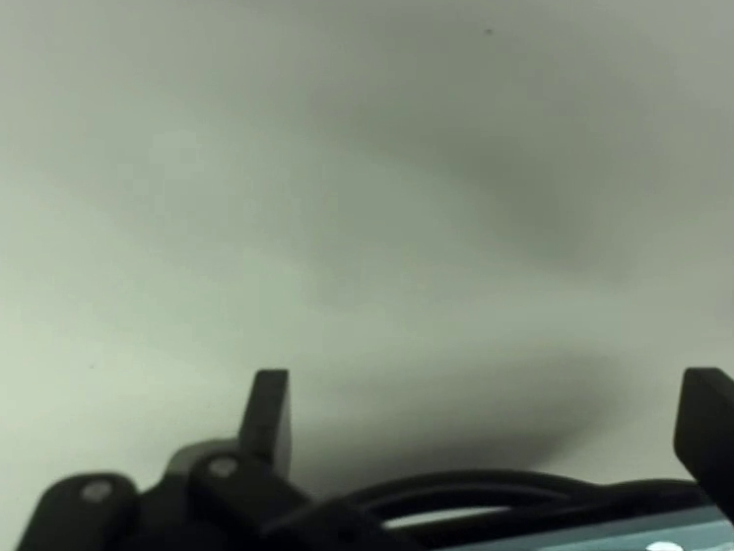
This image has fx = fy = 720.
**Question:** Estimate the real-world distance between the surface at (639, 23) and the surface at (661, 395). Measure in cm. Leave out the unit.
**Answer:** 9.9

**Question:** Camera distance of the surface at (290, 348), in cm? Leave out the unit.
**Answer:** 19.8

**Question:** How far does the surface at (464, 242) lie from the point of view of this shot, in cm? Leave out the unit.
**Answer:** 19.3

